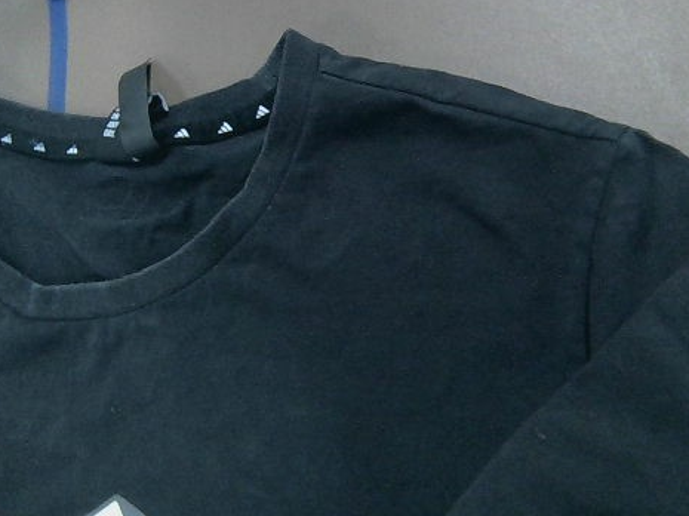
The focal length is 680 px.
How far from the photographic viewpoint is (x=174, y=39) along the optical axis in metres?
0.325

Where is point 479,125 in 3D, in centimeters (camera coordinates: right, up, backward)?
(5.5, 5.4, -28.0)

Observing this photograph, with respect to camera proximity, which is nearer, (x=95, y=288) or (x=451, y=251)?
(x=451, y=251)

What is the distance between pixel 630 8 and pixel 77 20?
0.844ft

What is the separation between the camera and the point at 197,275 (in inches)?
11.46

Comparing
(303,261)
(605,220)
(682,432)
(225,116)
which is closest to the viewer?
(682,432)

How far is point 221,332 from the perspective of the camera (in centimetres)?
28.6

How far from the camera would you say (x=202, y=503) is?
27.3 cm

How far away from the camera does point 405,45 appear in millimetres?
300

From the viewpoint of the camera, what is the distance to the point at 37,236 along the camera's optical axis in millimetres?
317

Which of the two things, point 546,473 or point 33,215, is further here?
point 33,215

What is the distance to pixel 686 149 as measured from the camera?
26.7 cm

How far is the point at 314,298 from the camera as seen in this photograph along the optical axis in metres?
0.281

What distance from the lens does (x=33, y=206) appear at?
1.041 ft

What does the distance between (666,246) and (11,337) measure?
10.88 inches

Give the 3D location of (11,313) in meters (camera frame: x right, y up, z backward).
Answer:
(-0.152, -0.025, -0.309)

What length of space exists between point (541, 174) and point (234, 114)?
0.135 m

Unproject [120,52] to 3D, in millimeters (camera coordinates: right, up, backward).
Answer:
(-109, 100, -330)

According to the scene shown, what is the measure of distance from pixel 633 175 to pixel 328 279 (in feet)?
0.407

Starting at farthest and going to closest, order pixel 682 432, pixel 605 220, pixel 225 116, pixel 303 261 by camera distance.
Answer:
pixel 225 116, pixel 303 261, pixel 605 220, pixel 682 432

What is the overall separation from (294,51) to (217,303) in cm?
11.2

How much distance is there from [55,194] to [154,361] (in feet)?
0.307

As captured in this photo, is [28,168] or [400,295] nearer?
[400,295]
